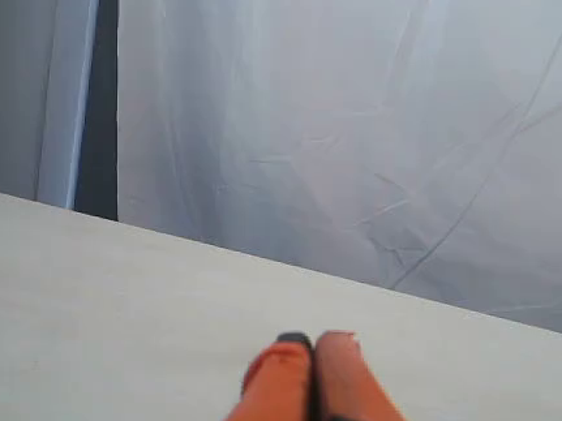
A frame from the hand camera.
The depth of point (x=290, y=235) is 87 cm.
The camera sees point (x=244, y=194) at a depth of 86 cm.
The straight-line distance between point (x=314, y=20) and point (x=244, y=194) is 25 cm.
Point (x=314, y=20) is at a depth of 76 cm.
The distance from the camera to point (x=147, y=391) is 46 cm.
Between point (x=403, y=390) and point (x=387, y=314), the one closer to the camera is point (x=403, y=390).
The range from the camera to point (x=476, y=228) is 84 cm.
